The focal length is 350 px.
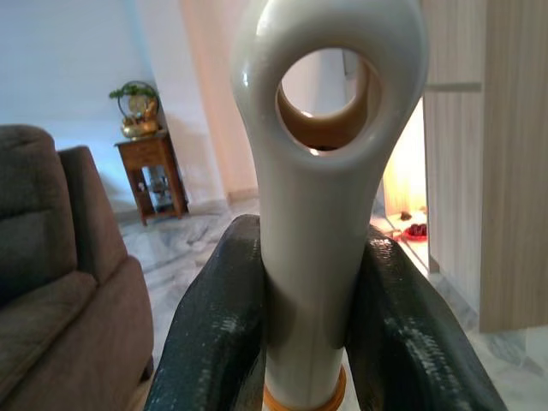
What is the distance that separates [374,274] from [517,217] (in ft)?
3.591

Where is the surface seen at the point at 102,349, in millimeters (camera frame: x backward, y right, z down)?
(-834, -419, 352)

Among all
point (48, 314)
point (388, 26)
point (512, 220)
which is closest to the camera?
point (388, 26)

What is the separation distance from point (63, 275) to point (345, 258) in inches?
37.20

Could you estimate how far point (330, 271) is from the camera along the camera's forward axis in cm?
6.4

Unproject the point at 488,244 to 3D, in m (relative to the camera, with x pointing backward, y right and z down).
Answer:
(-0.988, 0.603, 0.117)

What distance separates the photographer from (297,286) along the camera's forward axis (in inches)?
2.67

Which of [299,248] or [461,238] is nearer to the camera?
[299,248]

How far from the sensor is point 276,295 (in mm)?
70

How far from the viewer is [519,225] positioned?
963mm

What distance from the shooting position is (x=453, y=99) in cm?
103.7

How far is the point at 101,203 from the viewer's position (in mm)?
963

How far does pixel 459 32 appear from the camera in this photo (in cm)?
93.4

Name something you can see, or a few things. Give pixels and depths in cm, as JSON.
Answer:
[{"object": "broom handle", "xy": [322, 215], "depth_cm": 5.9}]

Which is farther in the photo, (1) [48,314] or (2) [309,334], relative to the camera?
(1) [48,314]

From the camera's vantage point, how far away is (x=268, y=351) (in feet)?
0.259

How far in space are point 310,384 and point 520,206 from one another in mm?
1079

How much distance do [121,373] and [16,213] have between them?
0.472m
